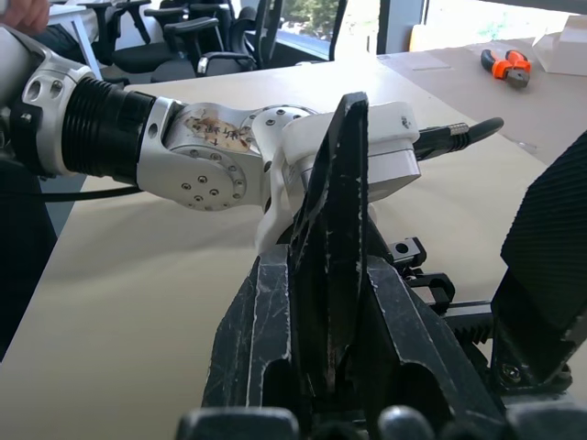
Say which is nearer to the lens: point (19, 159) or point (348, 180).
point (348, 180)
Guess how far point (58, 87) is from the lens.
18.8 cm
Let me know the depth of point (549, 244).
8.6 cm
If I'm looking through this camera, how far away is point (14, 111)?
18.4 cm
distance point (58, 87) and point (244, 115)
10.1 cm
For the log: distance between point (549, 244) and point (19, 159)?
24.7 cm
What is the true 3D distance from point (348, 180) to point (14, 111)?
19.9 cm
